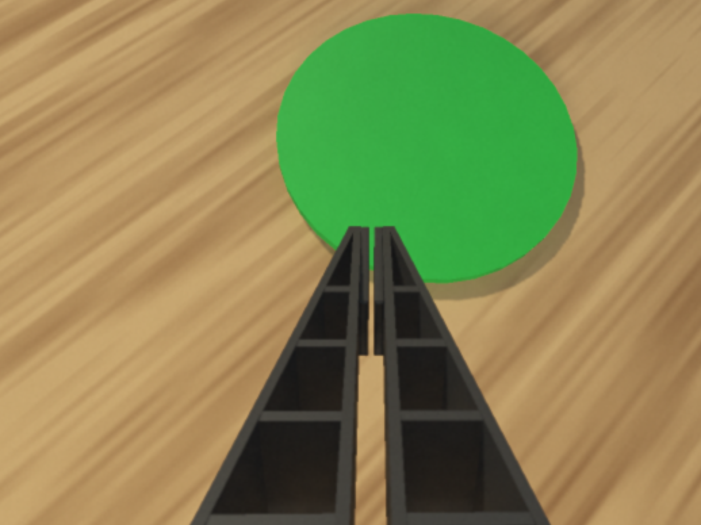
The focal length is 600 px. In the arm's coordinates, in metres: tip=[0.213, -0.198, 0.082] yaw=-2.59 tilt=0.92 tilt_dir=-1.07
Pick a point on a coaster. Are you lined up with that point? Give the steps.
Coaster: pixel (428, 142)
Where the gripper would land if lowered straight down: (361, 298)
Offset right in the image ≈ 0.019 m
Offset up in the image ≈ 0.047 m
Image right, in the arm's axes = (cos(yaw), sin(yaw)) = (cos(-2.59), sin(-2.59)) = (-0.852, -0.524)
Image up, in the arm's axes = (-sin(yaw), cos(yaw)) = (0.524, -0.852)
Move = offset right × image right + offset up × image up = 0.019 × (-0.852, -0.524) + 0.047 × (0.524, -0.852) = (0.008, -0.050) m
Goal = tip + move = (0.213, -0.198) + (0.008, -0.050) = (0.221, -0.248) m
Length of the move = √(0.008² + (-0.050)²) = 0.051 m
Lined up (within 0.02 m)? 0.051 ≥ 0.02, so no
